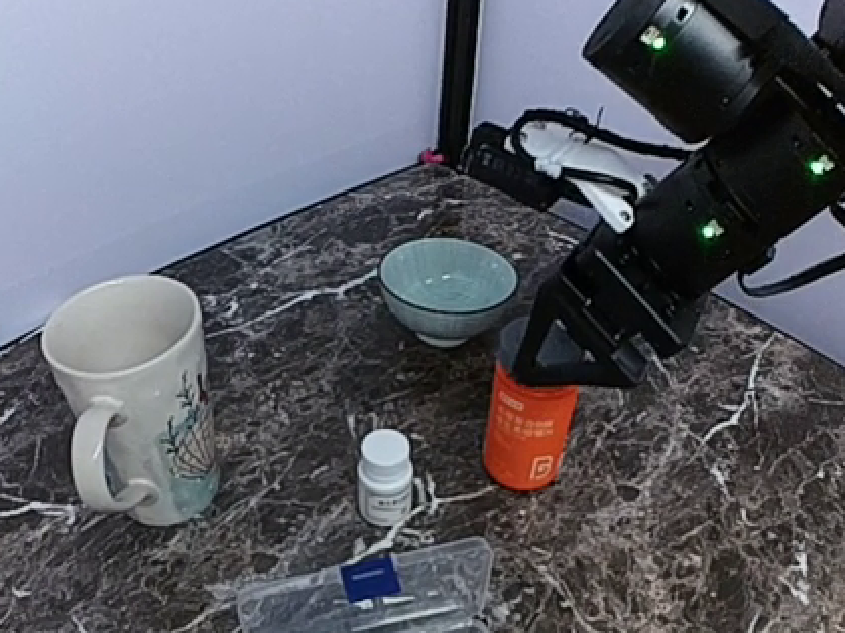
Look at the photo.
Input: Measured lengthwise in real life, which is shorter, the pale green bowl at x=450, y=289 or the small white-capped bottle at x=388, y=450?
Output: The small white-capped bottle
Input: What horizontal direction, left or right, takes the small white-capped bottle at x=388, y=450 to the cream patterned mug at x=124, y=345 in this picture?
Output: Left
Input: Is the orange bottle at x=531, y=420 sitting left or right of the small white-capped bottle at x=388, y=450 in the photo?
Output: Right
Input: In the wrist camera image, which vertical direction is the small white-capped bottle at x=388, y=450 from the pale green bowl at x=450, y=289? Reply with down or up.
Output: Down
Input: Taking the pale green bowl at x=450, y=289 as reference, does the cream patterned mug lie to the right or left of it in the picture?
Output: Left
